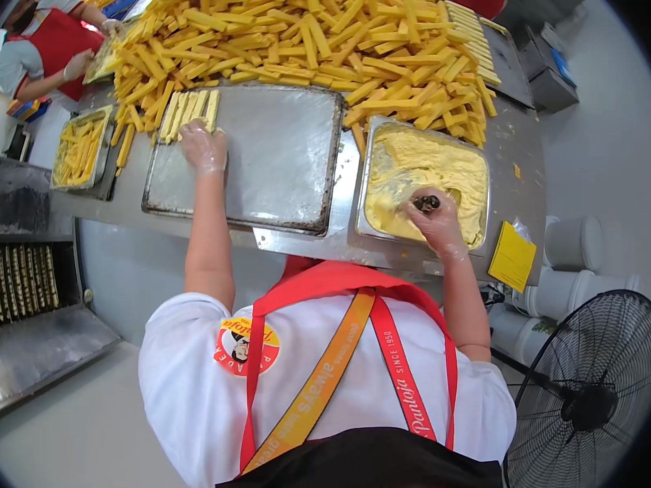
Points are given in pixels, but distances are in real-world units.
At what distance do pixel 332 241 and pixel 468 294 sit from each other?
1.028 feet

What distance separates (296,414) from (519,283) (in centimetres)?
73.0

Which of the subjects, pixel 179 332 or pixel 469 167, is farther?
pixel 469 167

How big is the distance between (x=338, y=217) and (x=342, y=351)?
0.37 metres

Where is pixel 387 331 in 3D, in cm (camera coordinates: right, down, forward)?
(6.8, 9.4, 25.2)

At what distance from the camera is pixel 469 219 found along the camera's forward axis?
1.643 feet

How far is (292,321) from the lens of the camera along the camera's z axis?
0.788 feet

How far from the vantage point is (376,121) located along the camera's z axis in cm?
48.1

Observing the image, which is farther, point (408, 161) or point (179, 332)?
point (408, 161)

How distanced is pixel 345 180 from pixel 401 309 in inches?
13.94

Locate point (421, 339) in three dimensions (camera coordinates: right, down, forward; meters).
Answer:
(0.110, 0.107, 0.252)

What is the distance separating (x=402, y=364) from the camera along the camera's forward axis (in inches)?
8.62

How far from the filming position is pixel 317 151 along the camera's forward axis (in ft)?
1.71

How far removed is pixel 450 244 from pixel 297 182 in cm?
33.3

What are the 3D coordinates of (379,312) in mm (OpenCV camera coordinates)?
(63, 79, 276)

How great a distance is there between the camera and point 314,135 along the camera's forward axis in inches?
20.73

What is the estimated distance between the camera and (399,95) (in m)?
0.47

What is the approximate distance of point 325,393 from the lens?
0.18 meters

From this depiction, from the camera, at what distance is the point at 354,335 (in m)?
0.24

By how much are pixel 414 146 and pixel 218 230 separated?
1.474 feet
